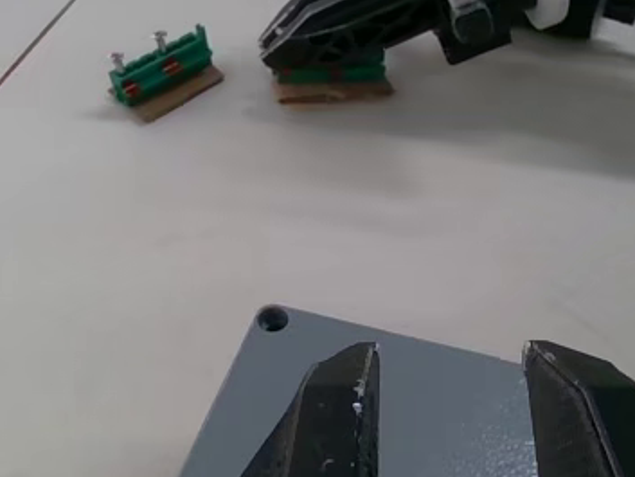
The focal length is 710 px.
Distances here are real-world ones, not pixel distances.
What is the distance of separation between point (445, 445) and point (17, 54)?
305 millimetres

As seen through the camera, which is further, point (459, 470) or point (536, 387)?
point (459, 470)

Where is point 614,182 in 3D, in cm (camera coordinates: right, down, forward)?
(12.1, -2.3, 28.0)

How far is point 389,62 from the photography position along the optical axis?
338 millimetres

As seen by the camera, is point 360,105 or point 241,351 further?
point 360,105

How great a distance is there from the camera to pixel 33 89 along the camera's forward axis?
0.343 meters

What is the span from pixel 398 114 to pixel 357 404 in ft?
0.830

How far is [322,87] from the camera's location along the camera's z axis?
0.319 meters

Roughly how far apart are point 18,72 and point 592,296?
27.8 centimetres

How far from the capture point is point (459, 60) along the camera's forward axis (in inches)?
11.72

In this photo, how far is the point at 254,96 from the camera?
0.327 m

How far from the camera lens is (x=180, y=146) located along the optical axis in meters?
0.307

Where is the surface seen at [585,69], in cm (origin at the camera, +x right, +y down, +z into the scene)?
(12.7, -8.0, 33.2)

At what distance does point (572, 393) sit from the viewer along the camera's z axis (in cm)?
7.4

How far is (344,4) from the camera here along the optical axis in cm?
29.1

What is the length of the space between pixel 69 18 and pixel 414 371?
30.1 cm
